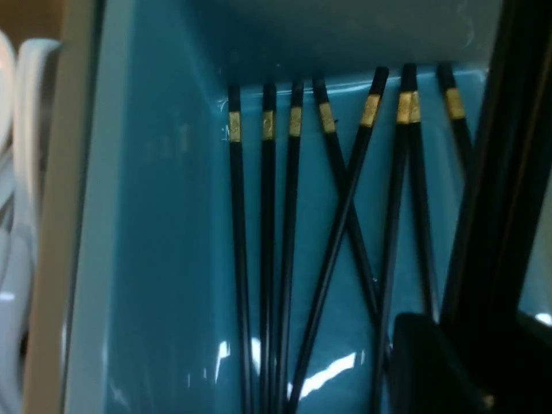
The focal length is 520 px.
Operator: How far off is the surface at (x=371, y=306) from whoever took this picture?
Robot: 0.245 m
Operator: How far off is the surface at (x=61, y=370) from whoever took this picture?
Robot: 0.167 m
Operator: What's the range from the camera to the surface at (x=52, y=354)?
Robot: 0.170 m
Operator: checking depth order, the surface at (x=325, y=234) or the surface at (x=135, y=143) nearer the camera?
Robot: the surface at (x=135, y=143)
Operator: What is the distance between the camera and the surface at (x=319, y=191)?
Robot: 0.272 m
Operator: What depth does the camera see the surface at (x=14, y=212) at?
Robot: 0.212 m
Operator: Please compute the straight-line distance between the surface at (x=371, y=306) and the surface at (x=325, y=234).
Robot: 0.042 m
